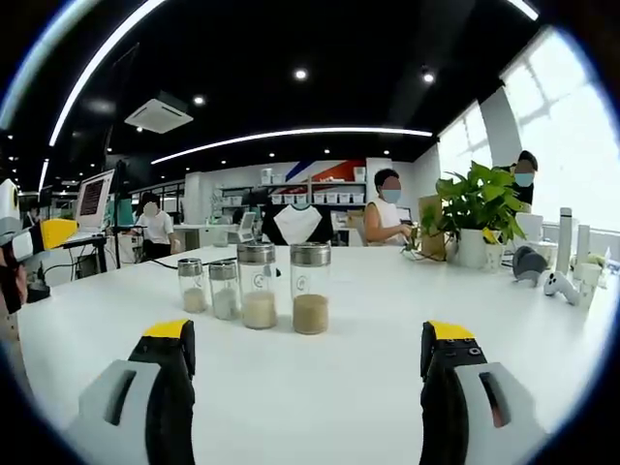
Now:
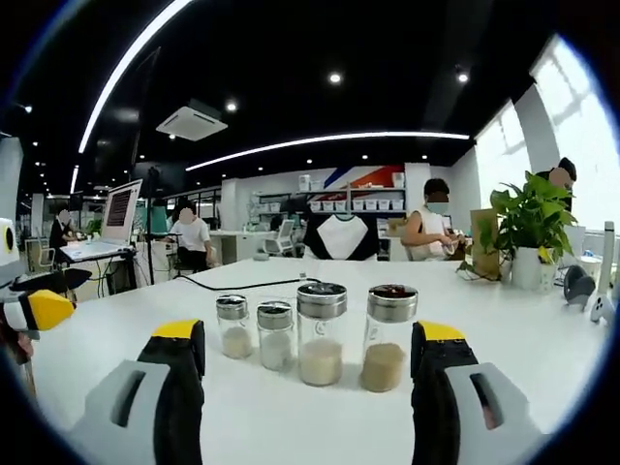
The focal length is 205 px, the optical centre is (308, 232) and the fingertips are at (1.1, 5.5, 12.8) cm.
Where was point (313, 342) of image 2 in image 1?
[252, 292]
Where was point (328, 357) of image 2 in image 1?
[263, 301]
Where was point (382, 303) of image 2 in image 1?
[299, 251]
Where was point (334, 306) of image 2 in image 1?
[264, 253]
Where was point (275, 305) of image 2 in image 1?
[223, 261]
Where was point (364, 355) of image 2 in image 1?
[293, 301]
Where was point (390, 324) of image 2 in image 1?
[308, 268]
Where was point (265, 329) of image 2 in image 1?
[215, 281]
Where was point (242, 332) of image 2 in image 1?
[198, 291]
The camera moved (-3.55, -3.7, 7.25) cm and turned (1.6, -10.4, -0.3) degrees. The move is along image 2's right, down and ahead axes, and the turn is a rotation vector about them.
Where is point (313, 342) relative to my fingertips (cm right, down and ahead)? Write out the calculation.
Same point in image 1: (252, 292)
Lens distortion: too large to triangulate
Depth: about 19.2 cm
Right of the camera: about 0.5 cm
Down from the camera: about 11.6 cm
Offset = (right, down, depth) - fingertips = (0.5, 11.6, 19.2) - (1.1, 5.5, 12.8) = (-0.6, 6.1, 6.4) cm
Is that point where the fingertips would close? no
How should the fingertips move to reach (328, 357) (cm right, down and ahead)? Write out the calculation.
Same point in image 1: (263, 301)
Lens distortion: too large to triangulate
Depth: about 19.1 cm
Right of the camera: about 2.2 cm
Down from the camera: about 13.7 cm
Offset = (right, down, depth) - fingertips = (2.2, 13.7, 19.1) - (1.1, 5.5, 12.8) = (1.1, 8.2, 6.3) cm
Is that point where the fingertips would close? no
